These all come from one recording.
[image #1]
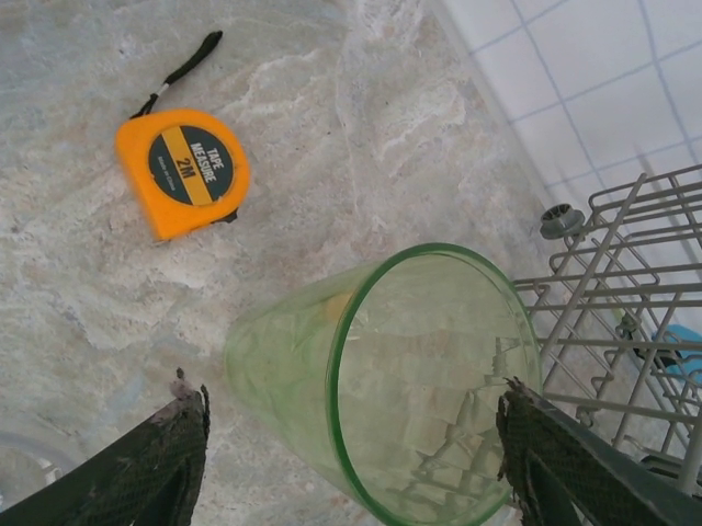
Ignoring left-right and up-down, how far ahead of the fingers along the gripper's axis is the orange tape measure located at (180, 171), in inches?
5.4 inches.
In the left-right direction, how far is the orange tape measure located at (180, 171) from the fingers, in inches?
Left 3.3 inches.
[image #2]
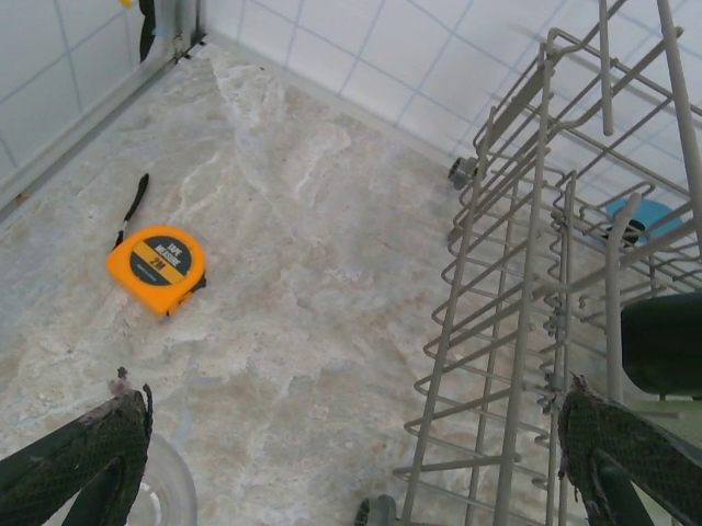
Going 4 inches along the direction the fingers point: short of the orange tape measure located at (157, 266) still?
Yes.
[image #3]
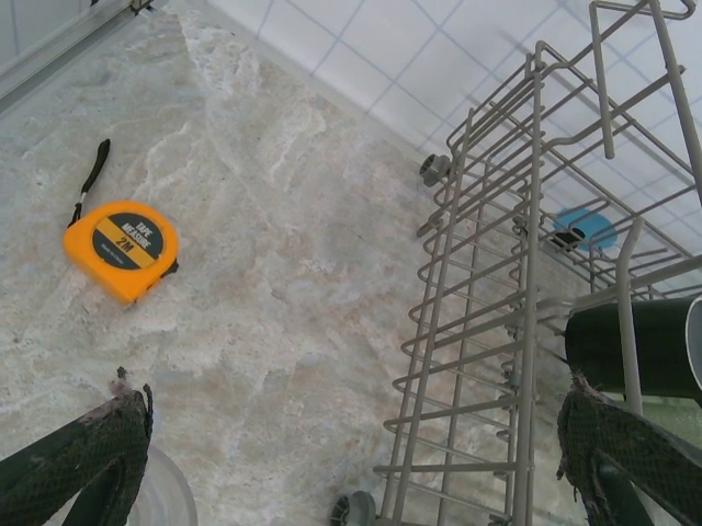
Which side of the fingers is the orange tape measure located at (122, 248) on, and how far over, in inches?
Left 5.7 inches.
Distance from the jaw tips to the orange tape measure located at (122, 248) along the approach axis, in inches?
6.8 inches.
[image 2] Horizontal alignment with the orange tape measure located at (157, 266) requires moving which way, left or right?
Left.
